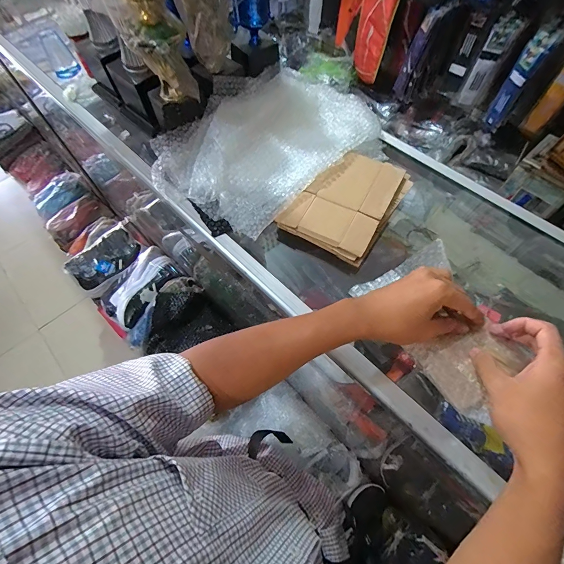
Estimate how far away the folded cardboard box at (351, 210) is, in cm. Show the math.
Edge pixels: (373, 158), (317, 246)
Real span ≈ 18.5 cm
Apparent span = √((373 − 317)² + (246 − 158)²) = 104 px
Focal length ≈ 320 px
Depth = focal length × real span ÷ apparent span = 320 × 18.5 ÷ 104 = 56.9 cm
